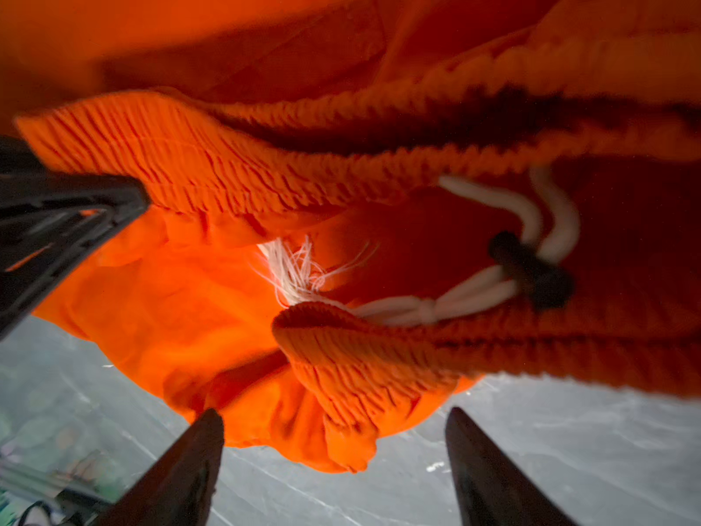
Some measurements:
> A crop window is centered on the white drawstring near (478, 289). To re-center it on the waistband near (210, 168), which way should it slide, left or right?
left
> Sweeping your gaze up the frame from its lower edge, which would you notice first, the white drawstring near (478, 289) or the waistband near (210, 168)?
the white drawstring
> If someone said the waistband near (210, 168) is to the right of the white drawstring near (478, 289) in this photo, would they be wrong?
yes
